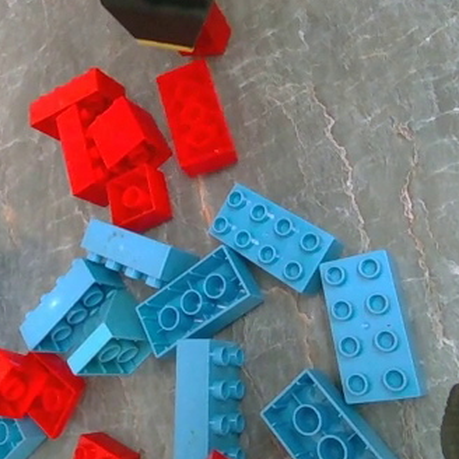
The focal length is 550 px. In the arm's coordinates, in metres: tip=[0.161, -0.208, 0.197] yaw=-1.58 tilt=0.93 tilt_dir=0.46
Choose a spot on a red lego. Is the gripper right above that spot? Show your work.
Red lego: at (202, 139)
Going straight down, the gripper lands at: (396, 392)
Offset right in the image ≈ -0.087 m
Offset up in the image ≈ 0.138 m
Image right, in the arm's axes = (cos(yaw), sin(yaw)) = (cos(-1.58), sin(-1.58)) = (-0.009, -1.000)
Image up, in the arm's axes = (-sin(yaw), cos(yaw)) = (1.000, -0.009)
Move = offset right · image right + offset up · image up = -0.087 · (-0.009, -1.000) + 0.138 · (1.000, -0.009) = (0.139, 0.086) m
Goal = tip + move = (0.161, -0.208) + (0.139, 0.086) = (0.300, -0.122) m
Length of the move = √(0.139² + 0.086²) = 0.163 m
Lined up (within 0.02 m)? 0.163 ≥ 0.02, so no
